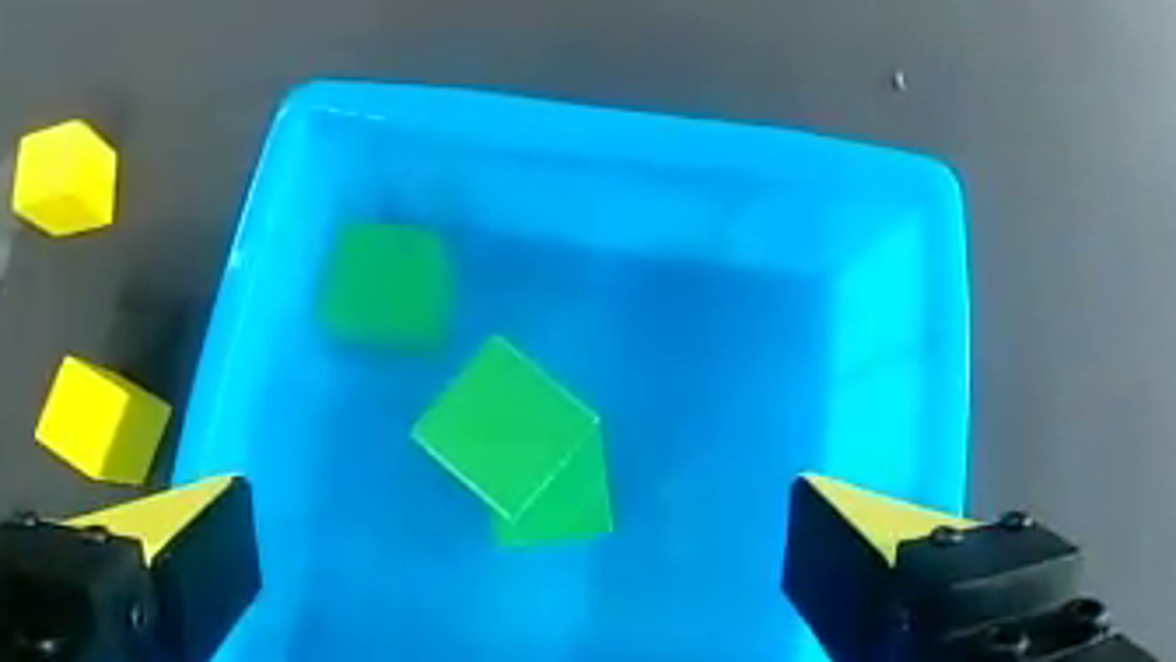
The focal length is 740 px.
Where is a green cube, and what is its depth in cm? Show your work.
Location: (505, 429)
Edge pixels: (484, 499), (578, 404)
Size in the image = sqrt((578 - 484)^2 + (499 - 404)^2) = 134 px
Real size: about 2.7 cm
Distance from the camera = focal length * real size / size in the image = 740 * 2.7 / 134 = 14.9 cm
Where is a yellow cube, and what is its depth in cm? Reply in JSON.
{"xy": [99, 425], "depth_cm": 18.8}
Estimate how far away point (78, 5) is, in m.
0.29
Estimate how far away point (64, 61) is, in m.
0.28
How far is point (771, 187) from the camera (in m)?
0.17
